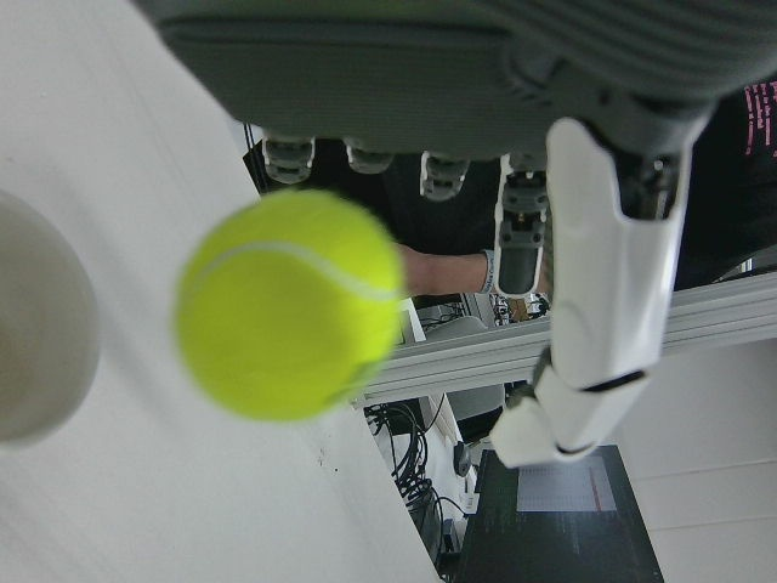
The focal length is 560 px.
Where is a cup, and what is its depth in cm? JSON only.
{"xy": [38, 329], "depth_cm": 24.9}
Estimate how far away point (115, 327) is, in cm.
36.5
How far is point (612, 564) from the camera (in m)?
0.898
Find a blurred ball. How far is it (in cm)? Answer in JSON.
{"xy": [285, 310], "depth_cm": 13.1}
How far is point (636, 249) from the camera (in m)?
0.087
